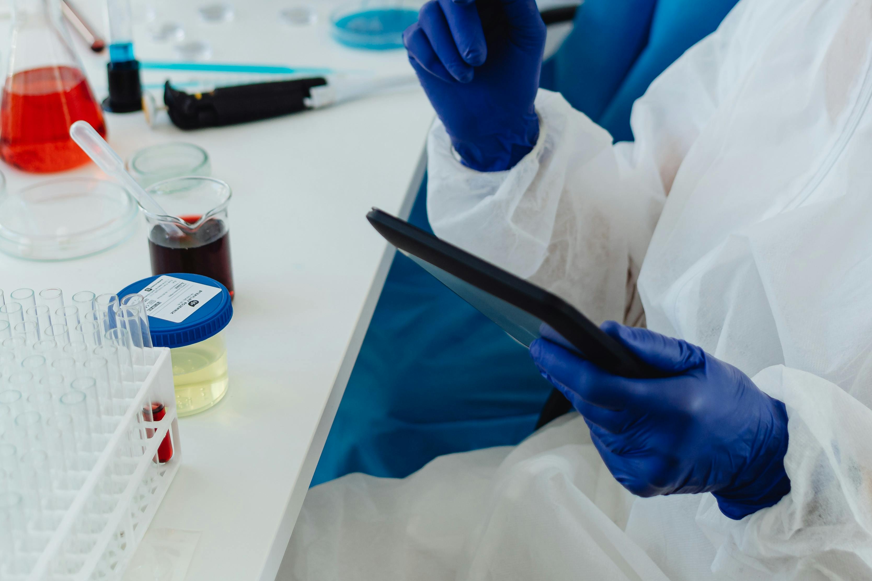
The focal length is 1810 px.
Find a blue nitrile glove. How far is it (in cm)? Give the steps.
Pixel: (676, 420)
Edges: (531, 347), (791, 486)
Size in pixels = √((791 − 531)² + (486 − 347)²) = 295 px
Physical size ≈ 16.0 cm
Distance = focal length × physical size / size in pixels = 1810 × 16.0 / 295 = 98.2 cm
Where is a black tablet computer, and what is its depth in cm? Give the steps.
Pixel: (510, 300)
Edges: (366, 215), (657, 377)
Size in pixels = √((657 − 366)² + (377 − 215)²) = 333 px
Physical size ≈ 17.8 cm
Distance = focal length × physical size / size in pixels = 1810 × 17.8 / 333 = 96.8 cm
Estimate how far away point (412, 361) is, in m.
1.39
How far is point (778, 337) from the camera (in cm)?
113.5
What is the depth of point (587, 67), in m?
1.75
